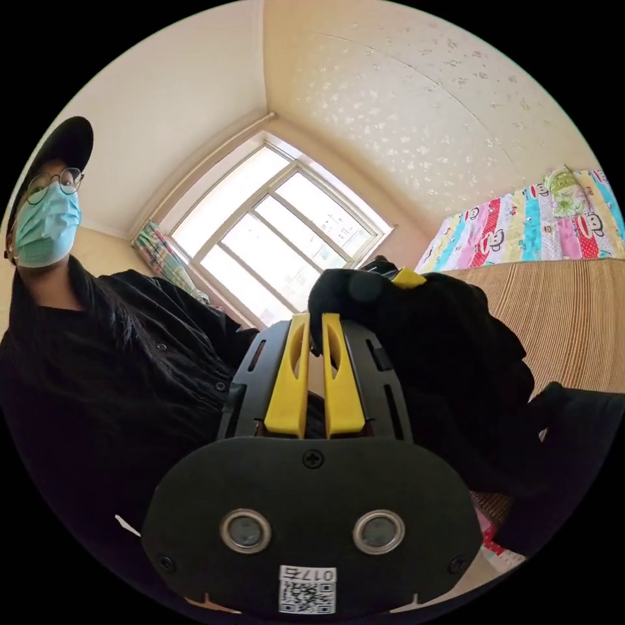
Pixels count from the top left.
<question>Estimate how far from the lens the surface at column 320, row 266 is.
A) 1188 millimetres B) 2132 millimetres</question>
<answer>B</answer>
